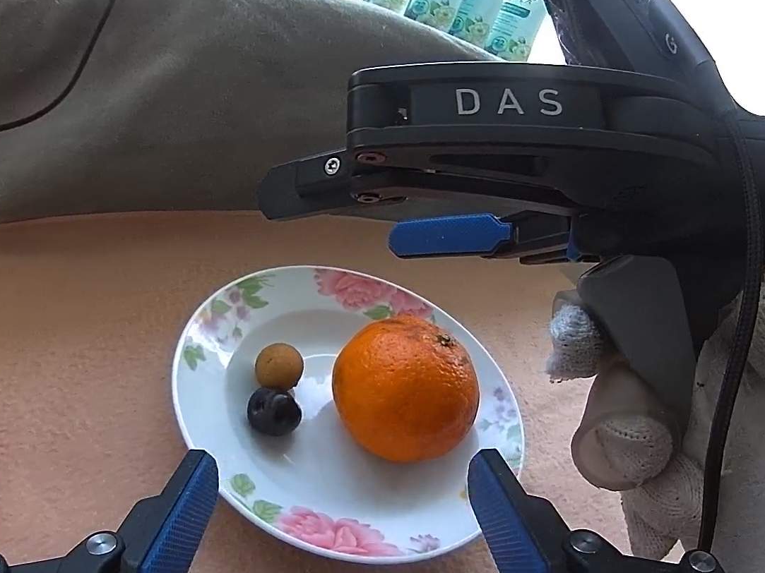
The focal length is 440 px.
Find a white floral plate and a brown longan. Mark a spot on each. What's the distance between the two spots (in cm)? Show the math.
White floral plate: pixel (338, 497), depth ≈ 18.3 cm
Brown longan: pixel (279, 365), depth ≈ 21.0 cm
Gap across the image ≈ 6.4 cm
Depth gap = 21.0 − 18.3 = 2.7 cm
Distance = √(gap across the image² + depth gap²) = √(6.4² + 2.7²) = 6.9 cm
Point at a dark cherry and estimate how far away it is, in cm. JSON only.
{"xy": [275, 411], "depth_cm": 19.1}
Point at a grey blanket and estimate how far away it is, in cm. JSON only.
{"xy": [104, 84], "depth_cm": 20.1}
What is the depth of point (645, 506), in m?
0.099
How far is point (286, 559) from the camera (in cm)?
16.1
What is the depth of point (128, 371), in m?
0.205
